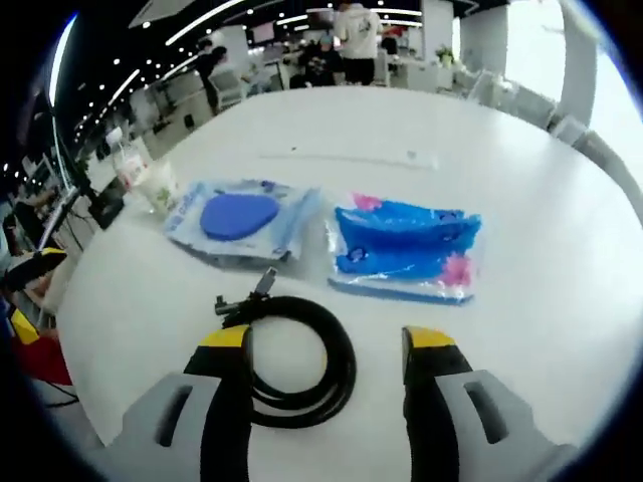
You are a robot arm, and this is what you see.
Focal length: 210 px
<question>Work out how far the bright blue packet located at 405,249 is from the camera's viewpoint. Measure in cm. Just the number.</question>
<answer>16.9</answer>
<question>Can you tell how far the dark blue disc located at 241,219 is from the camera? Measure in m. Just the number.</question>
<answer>0.225</answer>
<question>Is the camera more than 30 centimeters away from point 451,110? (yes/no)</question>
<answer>yes</answer>
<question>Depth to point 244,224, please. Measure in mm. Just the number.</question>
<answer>219</answer>
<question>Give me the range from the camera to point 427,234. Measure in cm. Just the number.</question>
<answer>15.9</answer>
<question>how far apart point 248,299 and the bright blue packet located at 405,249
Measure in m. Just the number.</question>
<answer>0.136</answer>
